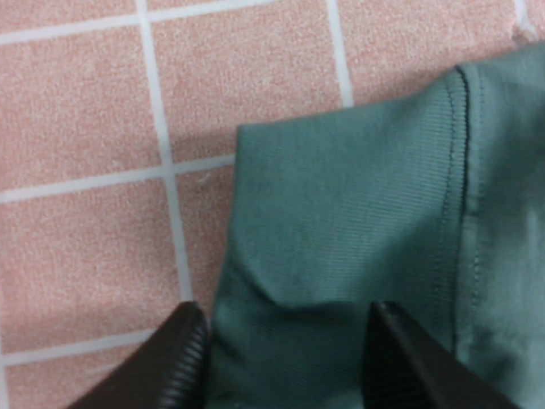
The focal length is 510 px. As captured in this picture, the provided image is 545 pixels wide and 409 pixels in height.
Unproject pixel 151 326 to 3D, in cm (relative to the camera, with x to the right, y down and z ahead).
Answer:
(-2.8, 2.8, 11.9)

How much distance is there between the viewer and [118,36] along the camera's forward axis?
125 mm

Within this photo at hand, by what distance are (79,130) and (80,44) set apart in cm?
2.1

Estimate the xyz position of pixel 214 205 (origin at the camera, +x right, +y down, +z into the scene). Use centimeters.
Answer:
(-1.4, 0.0, 12.1)

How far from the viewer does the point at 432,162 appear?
0.11 metres

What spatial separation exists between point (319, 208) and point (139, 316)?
49 mm

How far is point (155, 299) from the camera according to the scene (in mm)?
120

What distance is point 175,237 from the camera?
0.395 feet

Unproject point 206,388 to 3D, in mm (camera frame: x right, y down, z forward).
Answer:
(-15, 41, 113)

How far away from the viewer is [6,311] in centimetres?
11.9

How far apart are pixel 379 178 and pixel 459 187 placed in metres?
0.02

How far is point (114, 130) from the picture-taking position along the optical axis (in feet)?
0.40

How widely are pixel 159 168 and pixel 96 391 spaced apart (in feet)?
0.19

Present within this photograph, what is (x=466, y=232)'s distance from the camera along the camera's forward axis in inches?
4.40

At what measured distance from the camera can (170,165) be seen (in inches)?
4.80

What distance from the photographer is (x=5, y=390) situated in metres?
0.12

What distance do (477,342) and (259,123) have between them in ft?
0.23
